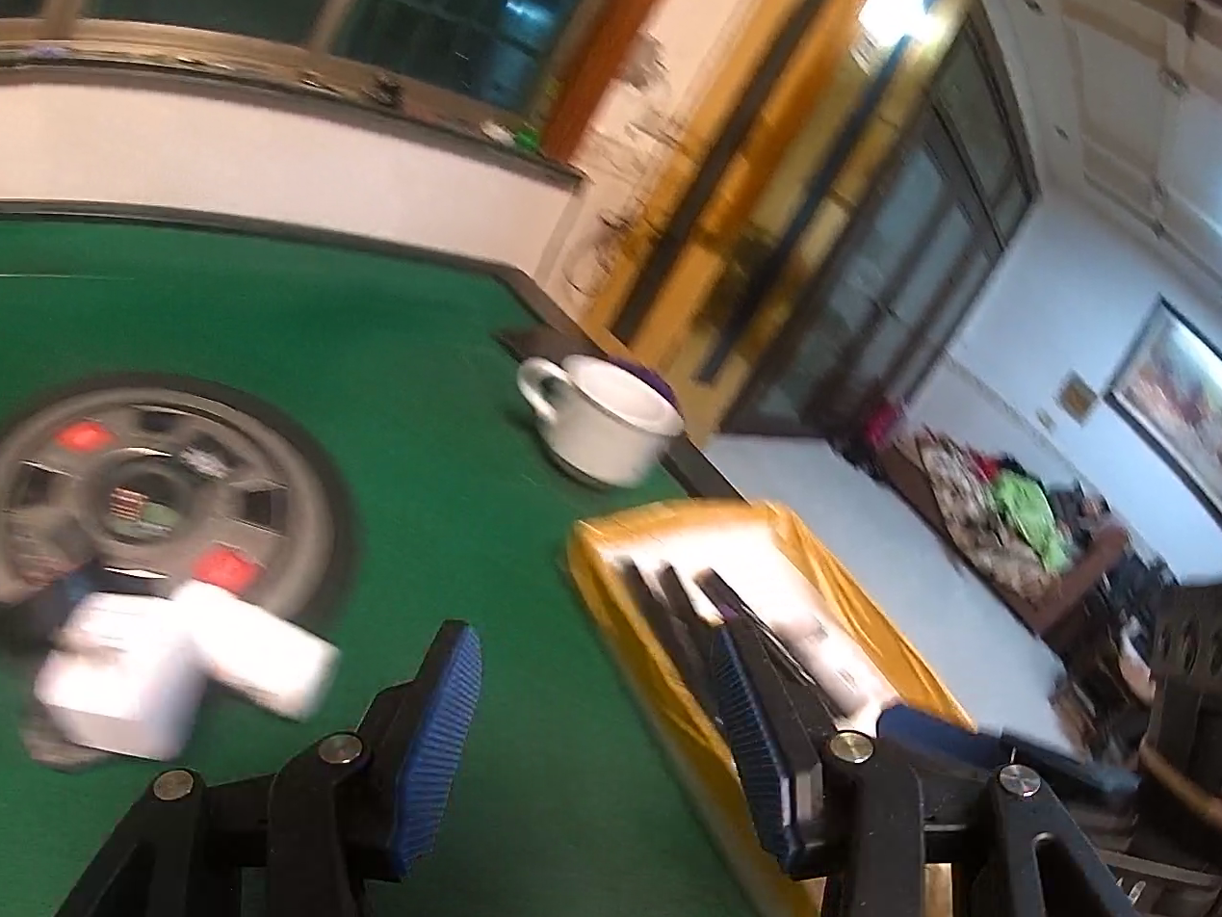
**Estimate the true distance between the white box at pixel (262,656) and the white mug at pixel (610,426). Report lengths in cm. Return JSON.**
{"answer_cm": 26.1}

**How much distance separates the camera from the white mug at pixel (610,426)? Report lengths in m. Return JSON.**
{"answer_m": 0.385}

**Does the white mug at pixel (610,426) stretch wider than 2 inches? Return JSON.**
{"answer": true}

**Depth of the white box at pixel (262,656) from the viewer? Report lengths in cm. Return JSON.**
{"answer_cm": 17.5}

